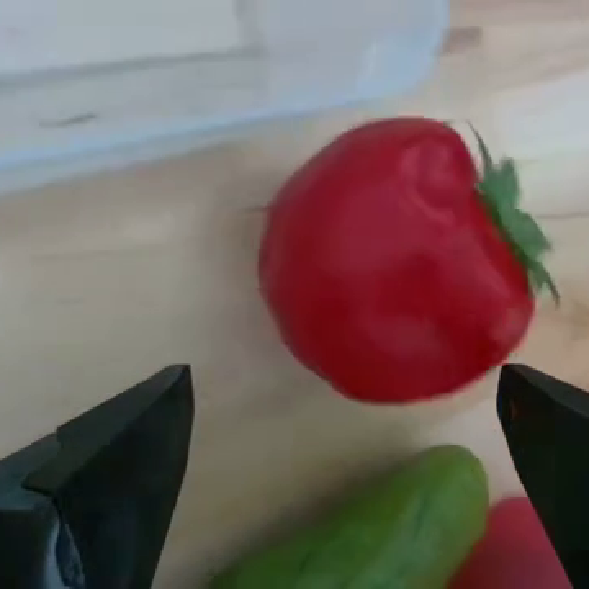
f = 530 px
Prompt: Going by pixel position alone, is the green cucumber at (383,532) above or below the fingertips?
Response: Below

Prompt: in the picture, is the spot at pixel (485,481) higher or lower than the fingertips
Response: Lower

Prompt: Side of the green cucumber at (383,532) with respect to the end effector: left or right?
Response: Right

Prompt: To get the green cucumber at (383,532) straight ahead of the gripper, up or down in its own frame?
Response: Down

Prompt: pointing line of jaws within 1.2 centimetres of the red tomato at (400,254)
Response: No

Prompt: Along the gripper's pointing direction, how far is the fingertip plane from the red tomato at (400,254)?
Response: 0.9 centimetres

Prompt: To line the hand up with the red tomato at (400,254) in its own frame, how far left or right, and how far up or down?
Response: Right by 1.1 centimetres, up by 2.7 centimetres

